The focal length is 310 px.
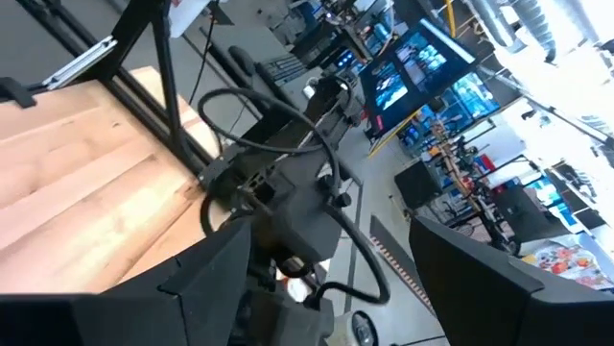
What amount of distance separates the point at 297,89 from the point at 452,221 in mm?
4535

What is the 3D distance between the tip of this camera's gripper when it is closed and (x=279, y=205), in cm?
15.4

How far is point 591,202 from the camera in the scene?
15.133ft

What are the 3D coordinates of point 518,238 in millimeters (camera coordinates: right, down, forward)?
(2864, 857, 4109)

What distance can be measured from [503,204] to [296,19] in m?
3.747

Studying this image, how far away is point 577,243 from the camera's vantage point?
460.5 centimetres

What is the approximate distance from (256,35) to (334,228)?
1288 millimetres

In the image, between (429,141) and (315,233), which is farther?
(429,141)

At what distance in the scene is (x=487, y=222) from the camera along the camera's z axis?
4.375 meters

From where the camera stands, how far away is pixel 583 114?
4.366 meters

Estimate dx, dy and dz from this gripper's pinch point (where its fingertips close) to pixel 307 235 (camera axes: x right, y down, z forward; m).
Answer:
(-0.008, 0.032, 0.147)

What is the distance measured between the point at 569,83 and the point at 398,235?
3314mm

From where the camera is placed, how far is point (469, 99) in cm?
548.8

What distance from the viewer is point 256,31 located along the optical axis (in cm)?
138.6

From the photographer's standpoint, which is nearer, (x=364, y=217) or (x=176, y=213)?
(x=176, y=213)

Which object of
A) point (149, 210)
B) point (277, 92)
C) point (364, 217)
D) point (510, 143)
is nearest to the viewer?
point (149, 210)

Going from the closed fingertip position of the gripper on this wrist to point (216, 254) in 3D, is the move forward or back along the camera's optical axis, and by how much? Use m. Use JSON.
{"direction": "back", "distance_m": 0.035}

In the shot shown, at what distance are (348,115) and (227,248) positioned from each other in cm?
39.1

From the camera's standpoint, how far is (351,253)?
110.04 inches

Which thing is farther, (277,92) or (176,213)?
(277,92)

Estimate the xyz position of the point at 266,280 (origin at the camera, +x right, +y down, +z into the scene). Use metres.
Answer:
(-0.035, 0.096, 0.283)

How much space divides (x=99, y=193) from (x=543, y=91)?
6.125 meters

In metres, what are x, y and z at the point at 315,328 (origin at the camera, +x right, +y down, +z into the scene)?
(0.009, 0.123, 0.248)

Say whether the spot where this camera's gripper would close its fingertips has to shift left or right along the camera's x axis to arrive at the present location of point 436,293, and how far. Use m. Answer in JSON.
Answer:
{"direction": "right", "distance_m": 0.028}

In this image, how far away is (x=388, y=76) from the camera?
49.65 inches

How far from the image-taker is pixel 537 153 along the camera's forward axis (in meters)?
5.007

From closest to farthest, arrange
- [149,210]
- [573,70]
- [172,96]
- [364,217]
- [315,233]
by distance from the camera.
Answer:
1. [315,233]
2. [149,210]
3. [172,96]
4. [364,217]
5. [573,70]
